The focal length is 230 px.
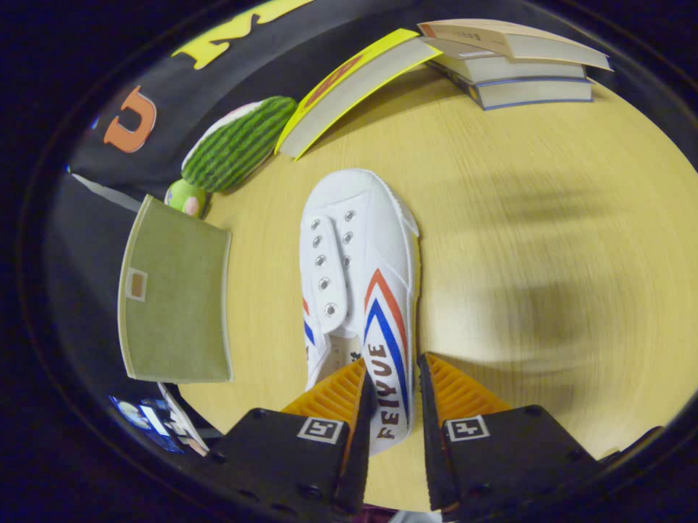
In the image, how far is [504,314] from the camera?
0.12m

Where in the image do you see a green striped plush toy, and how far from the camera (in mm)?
[239, 142], 315 mm

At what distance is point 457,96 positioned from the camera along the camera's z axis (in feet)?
0.63

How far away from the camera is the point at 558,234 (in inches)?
4.40

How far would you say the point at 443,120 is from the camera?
19.3cm

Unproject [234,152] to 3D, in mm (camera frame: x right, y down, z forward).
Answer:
(-211, -211, 328)

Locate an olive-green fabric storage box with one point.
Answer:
(174,298)

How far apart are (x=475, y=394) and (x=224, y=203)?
53.0cm

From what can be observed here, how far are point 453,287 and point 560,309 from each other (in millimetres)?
79

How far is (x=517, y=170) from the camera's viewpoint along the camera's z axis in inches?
5.45

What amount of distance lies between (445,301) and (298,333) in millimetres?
141

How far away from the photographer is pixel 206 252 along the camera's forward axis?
31.4 centimetres

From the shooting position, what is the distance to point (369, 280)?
0.451 feet

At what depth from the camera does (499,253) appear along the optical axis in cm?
13.5

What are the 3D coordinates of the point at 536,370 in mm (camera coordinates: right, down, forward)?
(116, 83, 98)

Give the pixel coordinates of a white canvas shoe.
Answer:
(359, 276)

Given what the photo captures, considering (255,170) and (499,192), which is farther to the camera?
(255,170)

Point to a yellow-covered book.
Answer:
(352, 87)

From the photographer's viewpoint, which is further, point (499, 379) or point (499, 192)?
point (499, 192)

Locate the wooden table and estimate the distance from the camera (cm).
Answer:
(563,240), 10.9 cm

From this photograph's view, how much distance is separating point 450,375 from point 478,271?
0.08m
